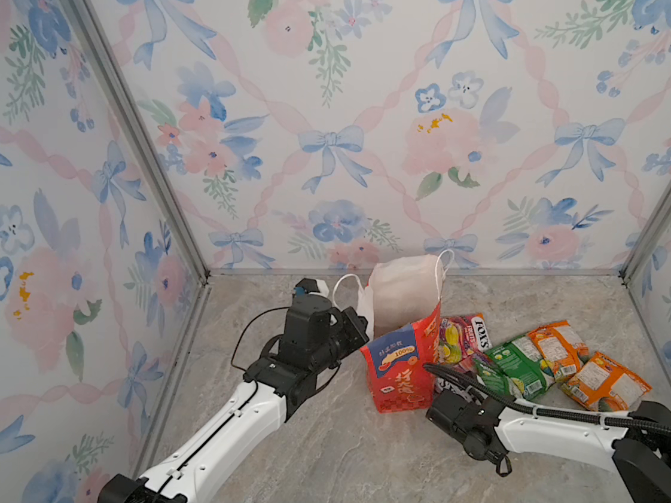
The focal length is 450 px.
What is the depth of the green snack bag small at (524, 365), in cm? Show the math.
Actual span ≈ 14.2 cm
Edges: (504, 340), (543, 390)
Span in the image = √((543 - 504)² + (390 - 340)²) = 63 px
Depth = focal length × actual span / span in the image = 450 × 14.2 / 63 = 101.4 cm
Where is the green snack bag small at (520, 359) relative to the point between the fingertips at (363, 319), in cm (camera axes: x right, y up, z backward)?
34.7, -9.1, -19.2
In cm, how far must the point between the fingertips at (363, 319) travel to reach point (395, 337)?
8.0
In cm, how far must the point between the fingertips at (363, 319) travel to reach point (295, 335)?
22.9
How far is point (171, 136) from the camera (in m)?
0.963
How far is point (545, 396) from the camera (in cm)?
98.9
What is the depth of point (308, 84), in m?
0.890
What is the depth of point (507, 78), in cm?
88.5
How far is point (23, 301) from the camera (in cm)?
64.6
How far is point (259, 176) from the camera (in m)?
1.046
